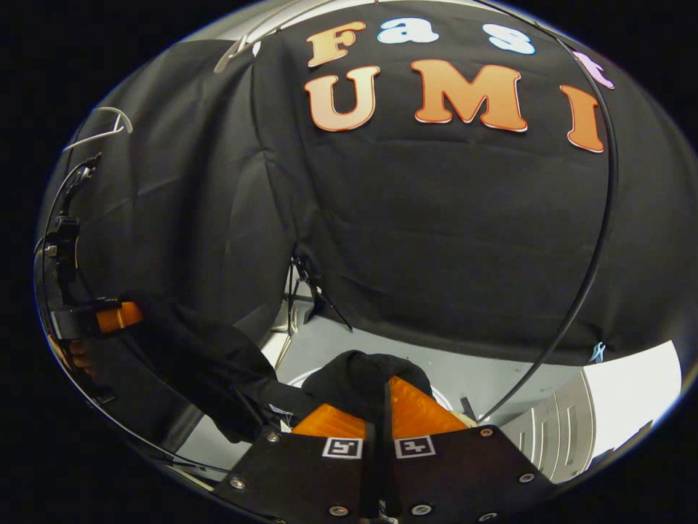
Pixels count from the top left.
How far is the spot at column 448, row 110 away from the spot at column 414, row 308? (Unit: millimetres) Roughly is fine. Digits only. 826
How far are the spot at column 332, row 305 and the spot at column 263, row 197 from each other? (Unit: millimetres) Roughly is fine. Digits only. 620
Out of the spot at column 431, row 195 and the spot at column 414, row 308, which one is the farther away? spot at column 414, row 308
Estimate the camera's range to the spot at column 263, row 197. (Unit: millimetres) Roughly is fine. Digits only. 894
Could you estimate how far the spot at column 448, row 110 is from the camera? (Unit: millimetres) Roughly is fine. Digits only. 511
what depth is the spot at column 332, row 305 at
(Unit: millimetres) Roughly is fine. Digits only. 1046
What's the depth of the spot at column 480, row 356 in this frame? (Unit: millimetres) Roughly is fine. Digits only. 842
